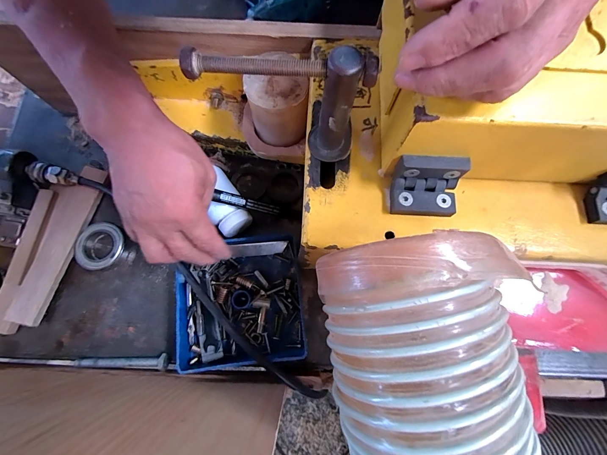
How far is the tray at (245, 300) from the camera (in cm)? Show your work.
Endpoints: (240, 238), (240, 367)
Actual size: about 14.8 cm
Apparent size = 367 - 238 = 129 px
Focal length: about 290 px
Depth = focal length * actual size / apparent size = 290 * 14.8 / 129 = 33.3 cm
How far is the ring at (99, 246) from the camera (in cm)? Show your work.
Endpoints: (74, 246), (124, 246)
Actual size: about 6.2 cm
Apparent size = 124 - 74 = 50 px
Depth = focal length * actual size / apparent size = 290 * 6.2 / 50 = 36.0 cm
